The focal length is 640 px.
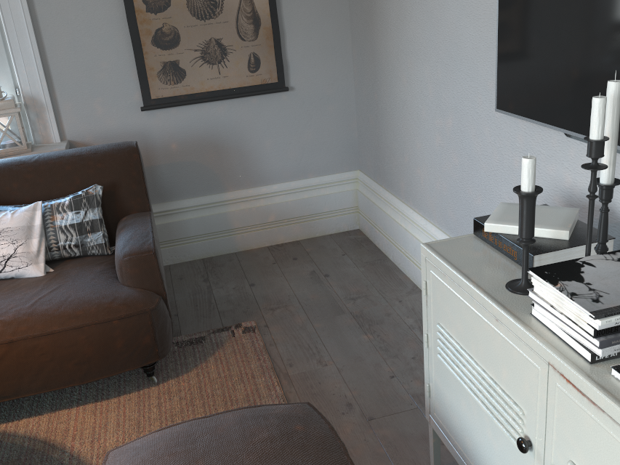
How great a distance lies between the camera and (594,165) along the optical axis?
127 centimetres

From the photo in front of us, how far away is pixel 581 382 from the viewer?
1110 mm

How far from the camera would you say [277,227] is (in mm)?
3759

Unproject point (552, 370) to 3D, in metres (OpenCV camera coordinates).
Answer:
(0.45, 0.26, 1.20)

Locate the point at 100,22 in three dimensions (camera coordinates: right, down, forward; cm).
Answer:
(-103, -104, 319)

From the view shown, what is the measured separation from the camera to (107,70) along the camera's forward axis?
3.27 m

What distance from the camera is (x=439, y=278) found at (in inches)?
64.1

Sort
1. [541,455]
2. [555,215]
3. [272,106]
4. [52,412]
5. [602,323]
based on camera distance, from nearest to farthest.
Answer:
[602,323]
[541,455]
[555,215]
[52,412]
[272,106]

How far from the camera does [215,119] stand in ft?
11.5

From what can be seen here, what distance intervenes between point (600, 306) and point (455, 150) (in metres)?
1.51

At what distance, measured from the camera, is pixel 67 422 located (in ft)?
7.74

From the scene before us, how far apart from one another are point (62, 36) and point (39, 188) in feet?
2.84

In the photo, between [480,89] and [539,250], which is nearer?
[539,250]

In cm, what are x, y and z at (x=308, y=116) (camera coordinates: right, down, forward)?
(-1, -65, 363)

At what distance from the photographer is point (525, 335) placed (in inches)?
49.8

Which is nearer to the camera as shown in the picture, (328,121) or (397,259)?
(397,259)

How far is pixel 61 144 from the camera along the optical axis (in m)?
3.22

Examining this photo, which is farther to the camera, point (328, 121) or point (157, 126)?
point (328, 121)

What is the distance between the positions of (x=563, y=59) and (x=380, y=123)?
162 cm

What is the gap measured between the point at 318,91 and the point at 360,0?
0.54 metres

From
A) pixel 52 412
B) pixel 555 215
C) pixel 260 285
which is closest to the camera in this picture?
pixel 555 215

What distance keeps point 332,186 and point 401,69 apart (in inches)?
39.7

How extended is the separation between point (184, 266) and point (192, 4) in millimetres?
1389
